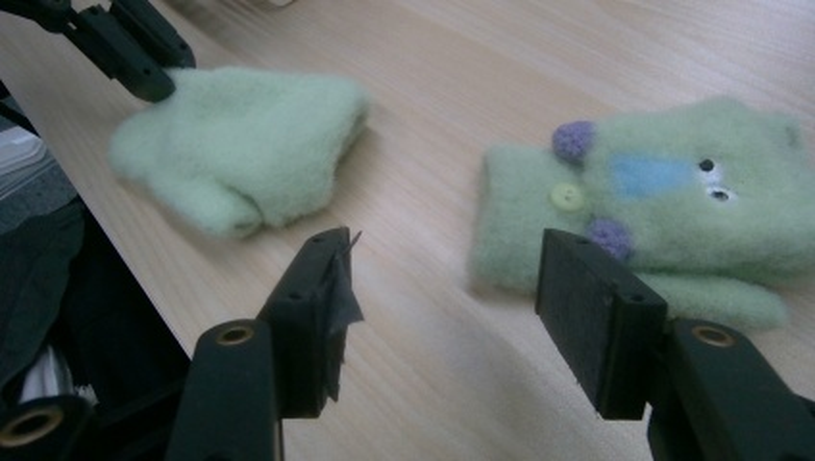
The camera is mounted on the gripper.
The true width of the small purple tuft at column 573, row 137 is 0.5 inches.
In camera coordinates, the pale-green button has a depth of 5.6 inches.
